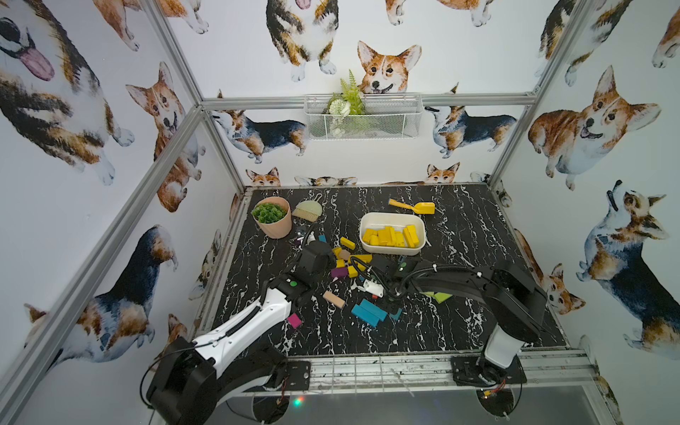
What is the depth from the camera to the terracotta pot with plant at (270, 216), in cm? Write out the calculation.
Actual size ≈ 16.1 cm
Opposite edges: (270, 196), (270, 237)
Size in pixels = 237 - 196 = 41 px
Focal length ≈ 260 px
Depth = focal length · actual size / size in pixels = 260 · 16.1 / 41 = 102.1 cm
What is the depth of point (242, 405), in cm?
70.9
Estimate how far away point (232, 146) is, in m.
1.098
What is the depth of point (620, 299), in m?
0.688
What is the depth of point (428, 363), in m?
0.778
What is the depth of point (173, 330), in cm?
79.5
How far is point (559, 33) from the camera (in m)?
0.811
